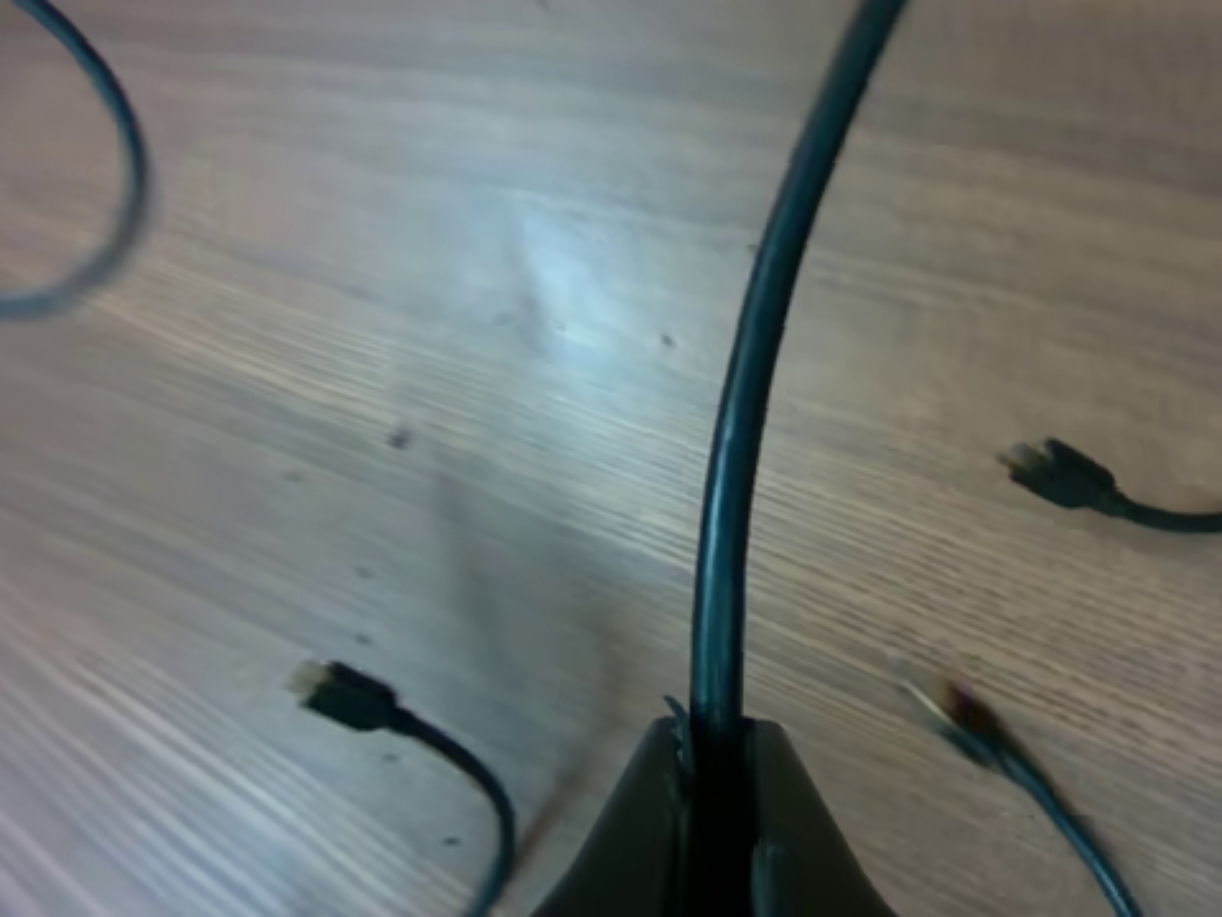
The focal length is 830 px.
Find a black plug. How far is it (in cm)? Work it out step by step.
Location: (1052, 469)
Edges: (1011, 449), (1120, 504)
Size in the image = sqrt((1120 - 1011)**2 + (504 - 449)**2) = 122 px
Actual size ~ 3.3 cm
Distance = focal length * actual size / size in the image = 830 * 3.3 / 122 = 22.5 cm
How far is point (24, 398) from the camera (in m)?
0.375
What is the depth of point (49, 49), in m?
0.405
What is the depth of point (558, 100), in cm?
30.4
